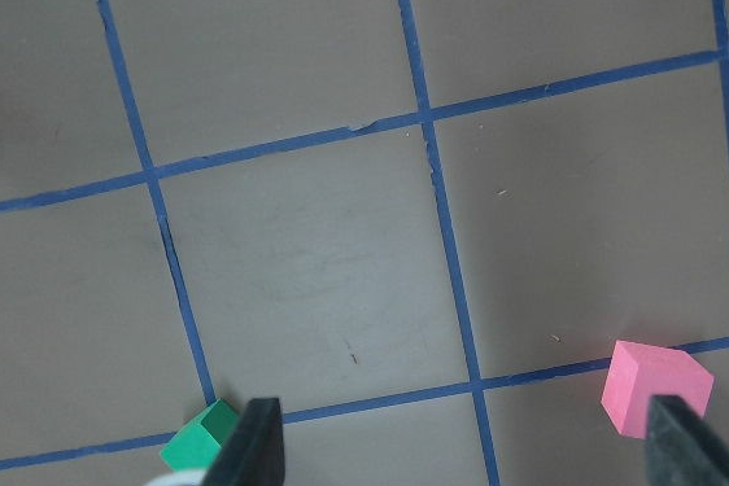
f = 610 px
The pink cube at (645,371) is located 342 millimetres from the end effector's fingertips.
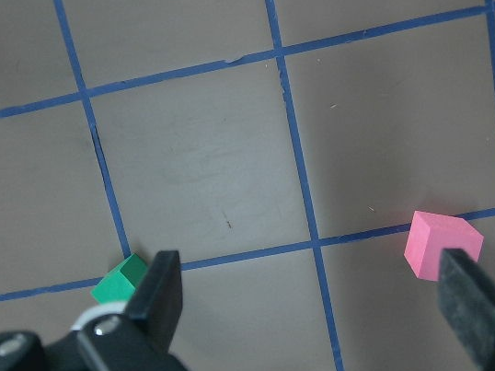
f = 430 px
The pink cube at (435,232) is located 342 millimetres from the end effector's fingertips.
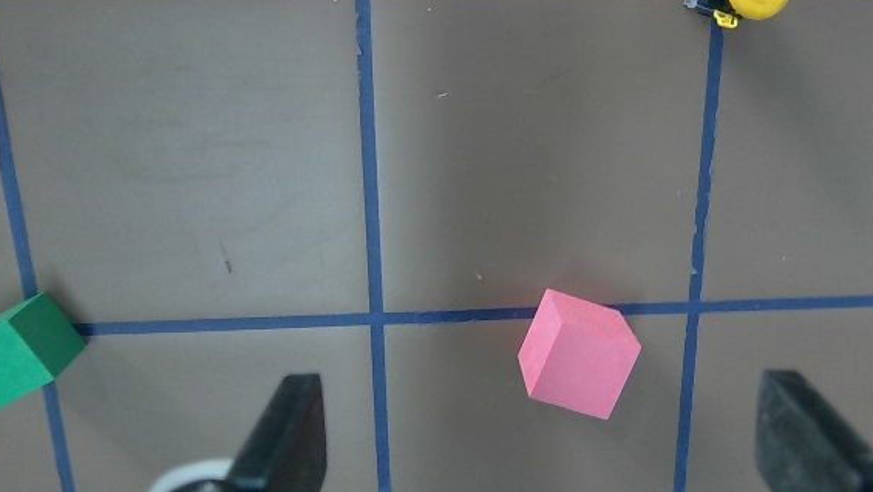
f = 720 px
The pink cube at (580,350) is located 326 millimetres from the end effector's fingertips.
